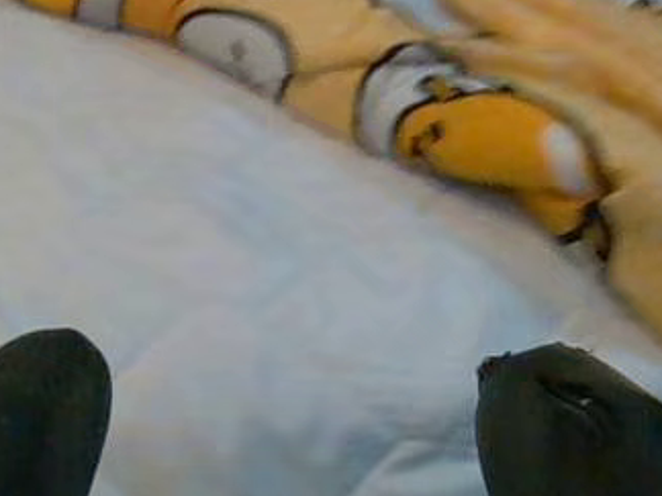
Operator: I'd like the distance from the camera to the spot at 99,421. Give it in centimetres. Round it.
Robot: Roughly 9 cm
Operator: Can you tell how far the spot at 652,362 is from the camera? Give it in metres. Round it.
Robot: Roughly 0.41 m
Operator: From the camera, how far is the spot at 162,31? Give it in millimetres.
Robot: Roughly 611 mm
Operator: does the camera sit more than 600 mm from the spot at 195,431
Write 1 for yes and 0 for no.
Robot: 0
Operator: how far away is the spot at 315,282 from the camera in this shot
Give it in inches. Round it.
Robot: Roughly 17 in
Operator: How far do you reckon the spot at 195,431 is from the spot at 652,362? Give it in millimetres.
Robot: Roughly 216 mm
